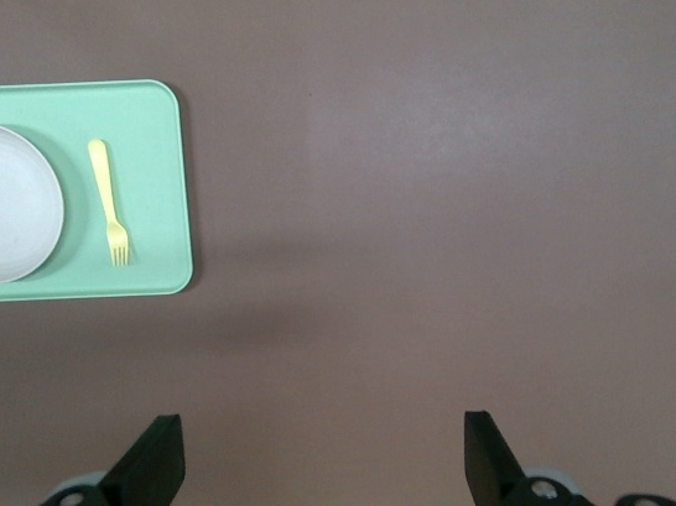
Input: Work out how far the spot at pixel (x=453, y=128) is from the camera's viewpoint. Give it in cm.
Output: 58.4cm
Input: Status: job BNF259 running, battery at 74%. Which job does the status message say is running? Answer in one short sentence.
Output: The running job is BNF259.
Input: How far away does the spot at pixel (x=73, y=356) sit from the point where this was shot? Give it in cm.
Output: 64.8cm
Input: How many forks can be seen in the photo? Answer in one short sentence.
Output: There is one fork.
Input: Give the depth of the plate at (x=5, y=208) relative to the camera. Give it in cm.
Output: 61.3cm
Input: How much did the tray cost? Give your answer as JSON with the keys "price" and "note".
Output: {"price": null, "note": "The photo can't show what the tray cost."}
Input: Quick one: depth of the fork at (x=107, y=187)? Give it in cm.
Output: 60.5cm
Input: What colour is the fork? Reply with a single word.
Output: Yellow
